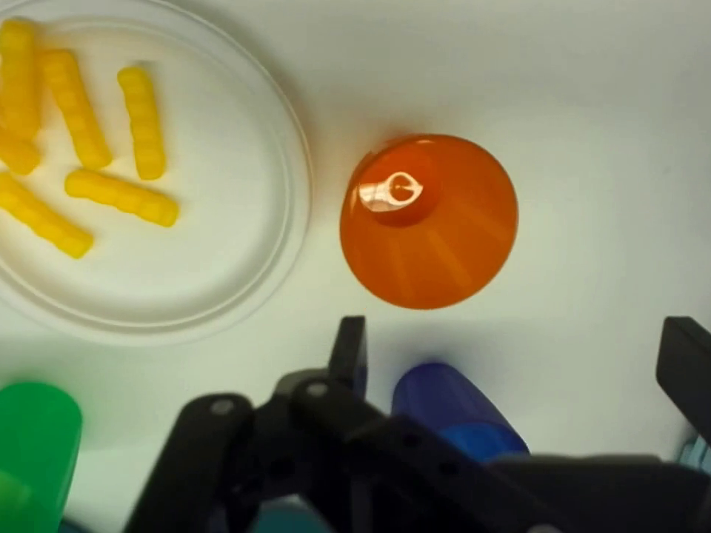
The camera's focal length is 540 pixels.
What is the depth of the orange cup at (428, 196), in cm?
24.2
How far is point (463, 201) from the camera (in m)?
0.24
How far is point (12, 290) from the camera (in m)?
0.28
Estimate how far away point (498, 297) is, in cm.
34.7
